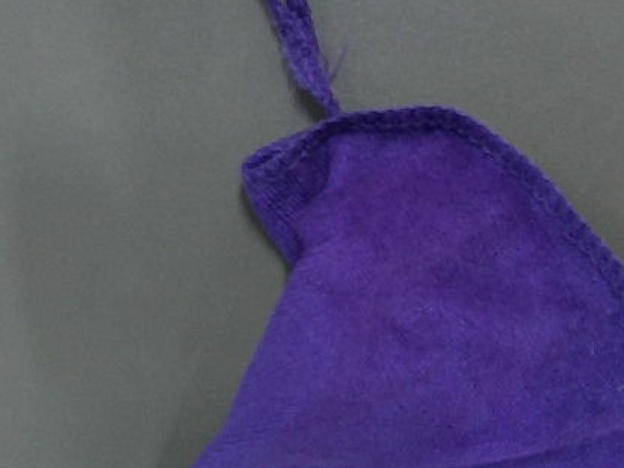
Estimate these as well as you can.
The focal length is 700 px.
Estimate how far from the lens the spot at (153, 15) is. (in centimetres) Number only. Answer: 17.2
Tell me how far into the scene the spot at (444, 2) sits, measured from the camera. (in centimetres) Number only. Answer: 17.1
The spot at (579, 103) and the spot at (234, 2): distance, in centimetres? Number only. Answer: 9.0
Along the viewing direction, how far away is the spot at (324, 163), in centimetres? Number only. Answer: 16.9
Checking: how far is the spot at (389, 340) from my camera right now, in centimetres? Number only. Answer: 15.5
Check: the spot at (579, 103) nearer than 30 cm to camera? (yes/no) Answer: Yes
